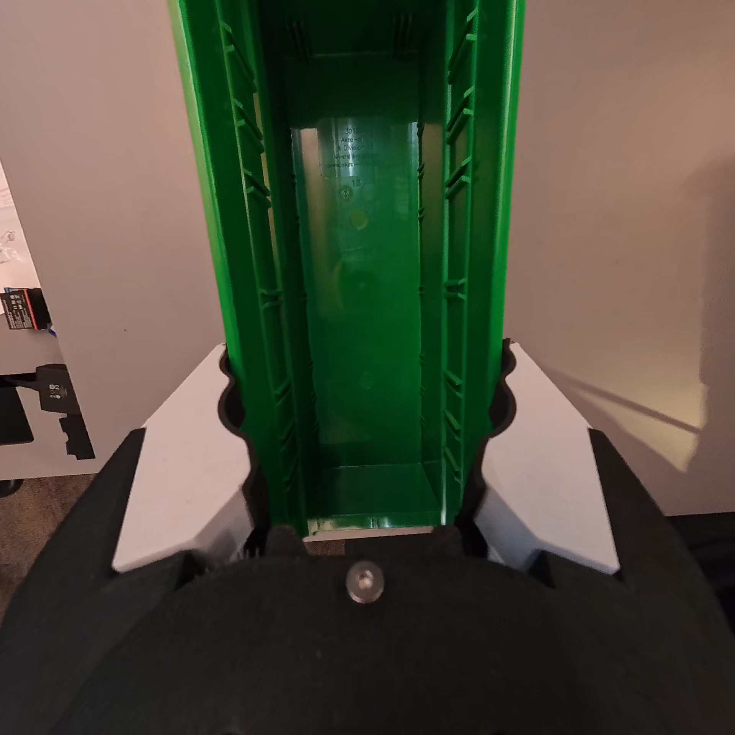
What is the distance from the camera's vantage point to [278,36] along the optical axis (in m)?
0.154

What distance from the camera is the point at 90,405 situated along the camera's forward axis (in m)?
0.282

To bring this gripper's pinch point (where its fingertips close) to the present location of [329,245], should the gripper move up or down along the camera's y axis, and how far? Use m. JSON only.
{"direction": "up", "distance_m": 0.057}

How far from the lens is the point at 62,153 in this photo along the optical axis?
235 mm

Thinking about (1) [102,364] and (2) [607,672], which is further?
(1) [102,364]

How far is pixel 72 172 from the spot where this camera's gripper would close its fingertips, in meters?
0.278

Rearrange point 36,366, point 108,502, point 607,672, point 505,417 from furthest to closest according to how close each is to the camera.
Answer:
1. point 36,366
2. point 505,417
3. point 108,502
4. point 607,672

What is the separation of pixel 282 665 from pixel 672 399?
1.263 ft

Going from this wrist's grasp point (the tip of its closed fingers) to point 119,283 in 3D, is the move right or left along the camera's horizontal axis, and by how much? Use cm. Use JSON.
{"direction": "left", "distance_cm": 20.8}

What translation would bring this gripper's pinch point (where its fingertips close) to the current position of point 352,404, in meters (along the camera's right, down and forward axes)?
(-0.010, 0.040, 0.057)

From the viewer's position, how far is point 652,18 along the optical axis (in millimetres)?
219

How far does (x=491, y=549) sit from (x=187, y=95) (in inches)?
6.18

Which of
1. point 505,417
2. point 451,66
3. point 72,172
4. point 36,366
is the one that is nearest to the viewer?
point 505,417

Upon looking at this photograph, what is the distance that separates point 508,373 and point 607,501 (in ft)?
0.157

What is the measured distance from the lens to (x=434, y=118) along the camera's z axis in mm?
154

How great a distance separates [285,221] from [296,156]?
0.149 feet

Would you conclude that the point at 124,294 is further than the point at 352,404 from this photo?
Yes

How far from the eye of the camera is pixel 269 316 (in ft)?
0.462

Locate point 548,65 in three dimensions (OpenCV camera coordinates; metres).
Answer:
(0.132, -0.220, 0.225)

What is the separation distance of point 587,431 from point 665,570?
0.112 ft

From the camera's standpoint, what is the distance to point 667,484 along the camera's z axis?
30.8cm

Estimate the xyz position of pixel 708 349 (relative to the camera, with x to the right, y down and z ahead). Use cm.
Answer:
(30.6, -1.6, 27.6)

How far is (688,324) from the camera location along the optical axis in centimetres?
27.1

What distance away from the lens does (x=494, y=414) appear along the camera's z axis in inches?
4.06

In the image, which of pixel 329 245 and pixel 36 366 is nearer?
pixel 329 245

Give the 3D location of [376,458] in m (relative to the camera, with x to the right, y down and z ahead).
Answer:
(0.006, 0.064, 0.218)

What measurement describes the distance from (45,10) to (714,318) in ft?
1.866
